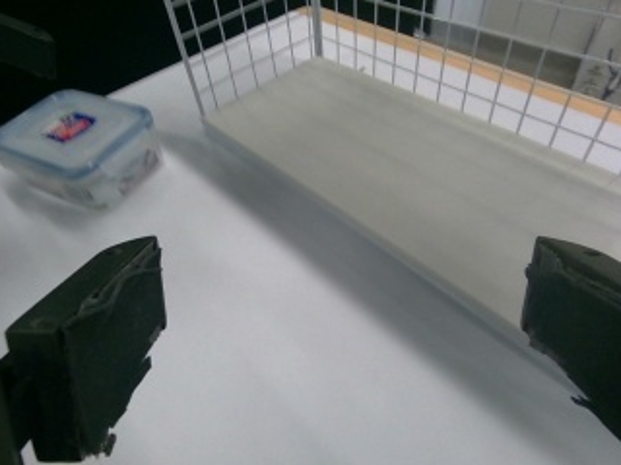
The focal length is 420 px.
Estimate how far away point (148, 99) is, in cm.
45.3
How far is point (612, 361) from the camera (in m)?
0.071
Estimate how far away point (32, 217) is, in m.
0.347
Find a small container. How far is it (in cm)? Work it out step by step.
Position in the image: (76, 144)
Endpoints: (3, 127), (157, 168)
Apparent size = sqrt((157 - 3)**2 + (168 - 127)**2) = 159 px
Real size ~ 13.1 cm
Depth = focal length * real size / apparent size = 420 * 13.1 / 159 = 34.6 cm
